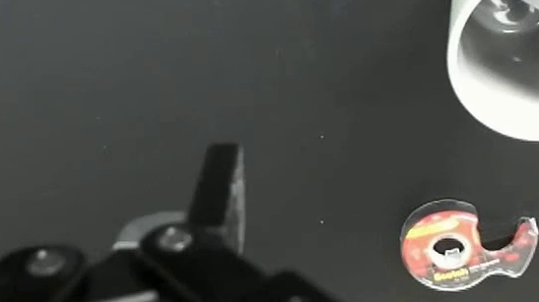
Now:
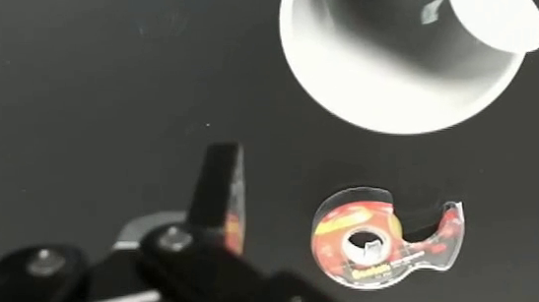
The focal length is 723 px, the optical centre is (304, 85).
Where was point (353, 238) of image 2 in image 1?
[438, 244]
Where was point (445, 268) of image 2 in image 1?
[517, 274]
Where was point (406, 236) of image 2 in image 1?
[484, 244]
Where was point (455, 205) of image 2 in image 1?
[529, 219]
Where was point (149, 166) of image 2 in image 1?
[267, 170]
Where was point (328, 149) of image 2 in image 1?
[426, 164]
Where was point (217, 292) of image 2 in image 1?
on the gripper
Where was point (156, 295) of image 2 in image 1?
on the gripper
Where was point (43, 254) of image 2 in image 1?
on the gripper
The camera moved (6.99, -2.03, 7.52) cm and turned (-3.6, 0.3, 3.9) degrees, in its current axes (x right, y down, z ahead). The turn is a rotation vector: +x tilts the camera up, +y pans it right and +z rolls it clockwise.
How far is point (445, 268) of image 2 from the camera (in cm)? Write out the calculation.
Same point in image 1: (517, 274)
Lens distortion: small
With the camera's turn undone = (517, 274) rotated by (3.6, -0.3, -3.9) degrees = (521, 211)
Disparity in x = 521 − 445 = 76 px
Pixels from centre = 521 − 304 = 217 px
Depth = (focal length × move right − pixels from centre × move ahead) ÷ disparity = (723 × 6.99 − 217 × 7.52) ÷ 76 = (5053.77 − 1631.84) ÷ 76 = 3421.93 ÷ 76 = 45.0 cm
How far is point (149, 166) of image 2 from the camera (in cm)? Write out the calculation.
Same point in image 1: (267, 170)
Lens distortion: small
With the camera's turn undone = (267, 170) rotated by (3.6, -0.3, -3.9) degrees = (268, 127)
Disparity in x = 268 − 149 = 119 px
Pixels from centre = 268 − 304 = -36 px
Depth = (focal length × move right − pixels from centre × move ahead) ÷ disparity = (723 × 6.99 − (-36) × 7.52) ÷ 119 = (5053.77 − (-270.72)) ÷ 119 = 5324.49 ÷ 119 = 44.7 cm
